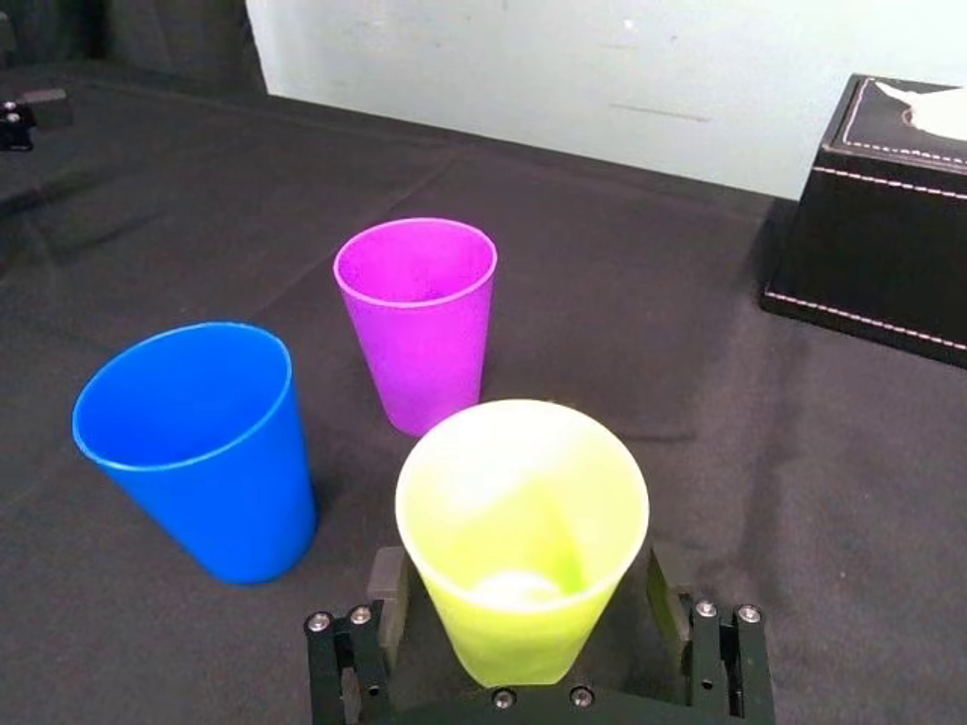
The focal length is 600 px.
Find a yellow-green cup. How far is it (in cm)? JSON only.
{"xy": [522, 497], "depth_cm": 19.2}
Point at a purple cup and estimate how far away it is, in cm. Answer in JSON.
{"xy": [414, 278], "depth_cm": 27.6}
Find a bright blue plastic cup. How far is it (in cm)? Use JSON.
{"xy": [189, 419], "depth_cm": 21.9}
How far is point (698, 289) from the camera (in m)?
0.357
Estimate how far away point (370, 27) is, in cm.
82.3
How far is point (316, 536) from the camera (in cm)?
23.5
